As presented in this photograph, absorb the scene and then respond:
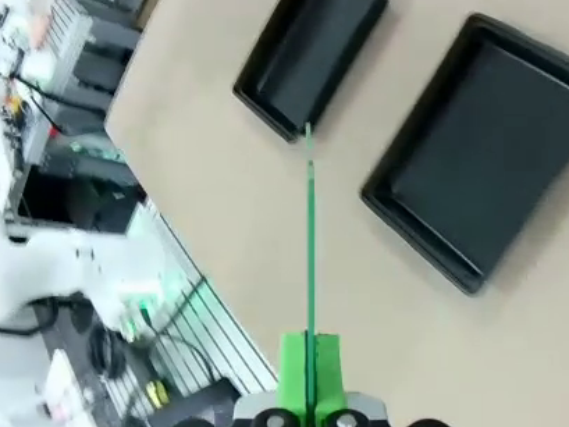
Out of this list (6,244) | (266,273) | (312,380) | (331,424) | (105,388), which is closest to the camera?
(331,424)

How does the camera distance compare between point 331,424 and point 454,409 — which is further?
point 454,409

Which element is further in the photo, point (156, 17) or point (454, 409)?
point (156, 17)

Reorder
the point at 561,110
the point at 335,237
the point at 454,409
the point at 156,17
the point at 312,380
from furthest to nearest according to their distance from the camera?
1. the point at 156,17
2. the point at 335,237
3. the point at 454,409
4. the point at 561,110
5. the point at 312,380

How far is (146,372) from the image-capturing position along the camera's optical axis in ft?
2.954

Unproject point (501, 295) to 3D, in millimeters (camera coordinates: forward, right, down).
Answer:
(356, 167, 63)

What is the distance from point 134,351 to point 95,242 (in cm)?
22.9

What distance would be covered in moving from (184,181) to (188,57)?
195 mm

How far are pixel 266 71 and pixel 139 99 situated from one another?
1.046 feet

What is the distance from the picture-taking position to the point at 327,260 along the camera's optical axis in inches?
19.01

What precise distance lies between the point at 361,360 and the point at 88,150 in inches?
73.91

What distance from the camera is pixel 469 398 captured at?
0.359m

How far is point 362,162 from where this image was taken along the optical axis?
468mm

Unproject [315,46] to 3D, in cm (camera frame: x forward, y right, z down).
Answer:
(53.3, 3.3, -18.6)

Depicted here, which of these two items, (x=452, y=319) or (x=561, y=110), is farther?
(x=452, y=319)

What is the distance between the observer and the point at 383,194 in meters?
0.429

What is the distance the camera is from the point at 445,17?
422 millimetres

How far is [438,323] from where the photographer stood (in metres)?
0.390

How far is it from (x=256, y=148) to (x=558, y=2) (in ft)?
1.193

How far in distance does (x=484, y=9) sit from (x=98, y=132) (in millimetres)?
2116

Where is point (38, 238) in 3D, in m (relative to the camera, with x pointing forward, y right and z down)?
(0.787, -0.425, 0.041)

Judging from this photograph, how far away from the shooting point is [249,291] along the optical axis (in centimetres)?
55.5

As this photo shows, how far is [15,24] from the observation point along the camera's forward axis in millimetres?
2087
